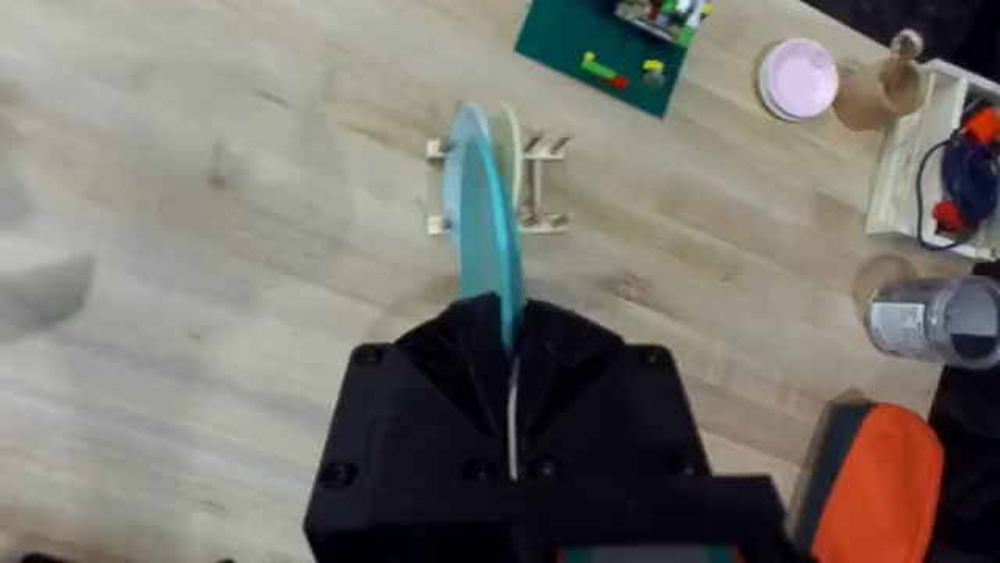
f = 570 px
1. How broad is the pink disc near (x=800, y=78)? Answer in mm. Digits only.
80
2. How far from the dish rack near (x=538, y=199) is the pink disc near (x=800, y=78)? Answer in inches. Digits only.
12.0
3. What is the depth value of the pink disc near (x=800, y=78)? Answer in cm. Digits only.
58.3
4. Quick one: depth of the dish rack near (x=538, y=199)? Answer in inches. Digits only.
20.8
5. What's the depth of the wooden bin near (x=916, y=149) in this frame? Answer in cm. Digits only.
59.2
